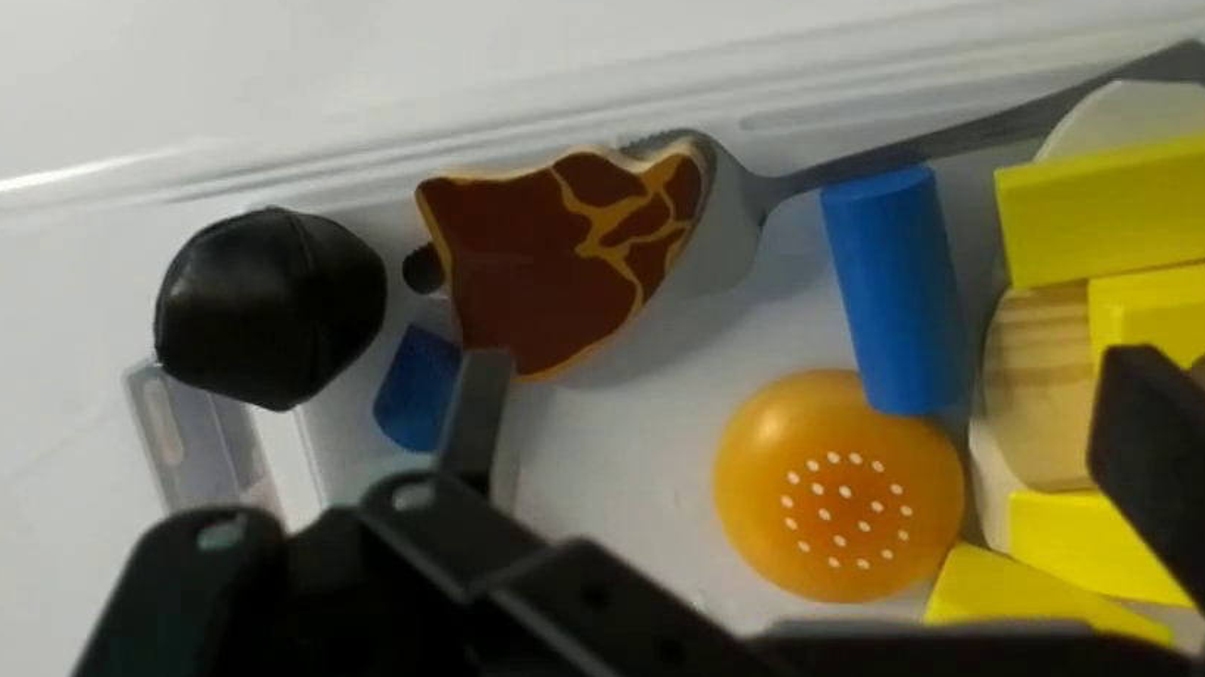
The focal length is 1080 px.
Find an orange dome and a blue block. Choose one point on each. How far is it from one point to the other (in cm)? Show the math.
Orange dome: at (841, 500), depth ≈ 28.4 cm
Blue block: at (898, 294), depth ≈ 27.5 cm
Offset across the image ≈ 5.6 cm
Depth offset = 28.4 - 27.5 = 0.9 cm
Distance = √(offset across the image² + depth offset²) = √(5.6² + 0.9²) = 5.7 cm
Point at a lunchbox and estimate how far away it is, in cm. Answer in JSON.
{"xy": [626, 472], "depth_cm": 33.7}
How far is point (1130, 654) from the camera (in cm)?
9.3
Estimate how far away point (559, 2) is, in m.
0.302
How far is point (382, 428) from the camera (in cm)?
32.8
